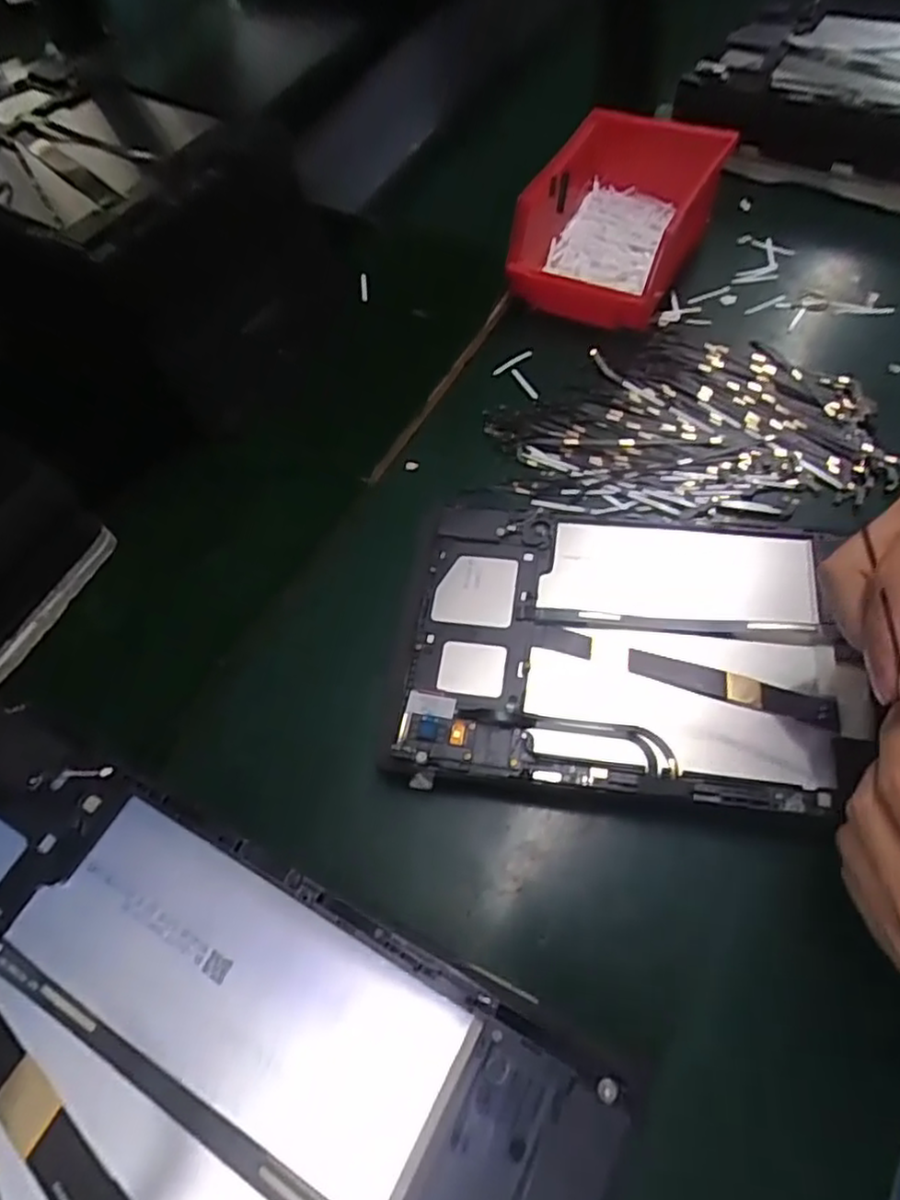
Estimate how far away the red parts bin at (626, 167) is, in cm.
49.1
